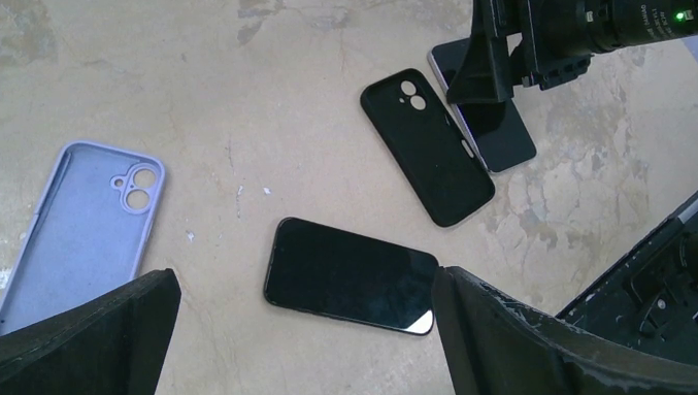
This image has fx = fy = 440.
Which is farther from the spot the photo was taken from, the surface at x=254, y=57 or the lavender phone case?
The surface at x=254, y=57.
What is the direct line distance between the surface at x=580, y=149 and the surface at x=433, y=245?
Around 8.9in.
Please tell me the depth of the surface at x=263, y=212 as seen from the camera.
Around 14.1in.
